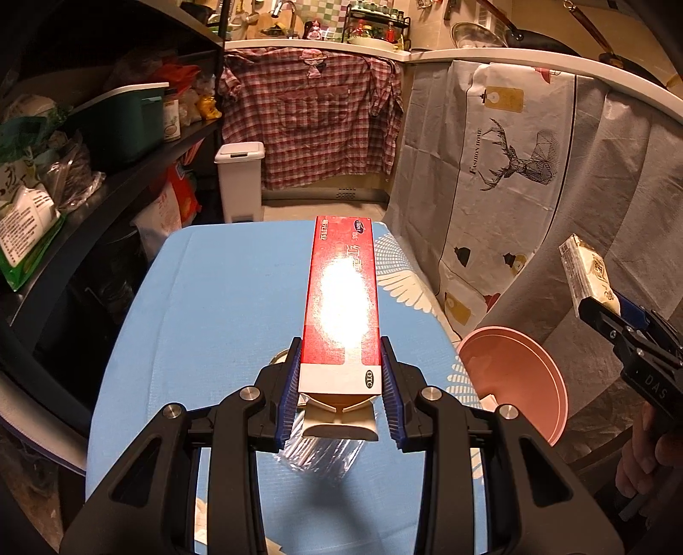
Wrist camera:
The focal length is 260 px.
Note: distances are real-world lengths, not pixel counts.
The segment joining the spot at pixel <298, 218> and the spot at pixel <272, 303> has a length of 904 millimeters.
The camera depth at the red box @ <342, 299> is 122 millimeters.
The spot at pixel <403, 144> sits 1046 millimeters from the camera.
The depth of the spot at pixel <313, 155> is 1113 millimeters.
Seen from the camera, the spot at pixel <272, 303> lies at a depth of 359 millimeters.
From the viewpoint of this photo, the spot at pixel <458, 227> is 695 millimeters away.
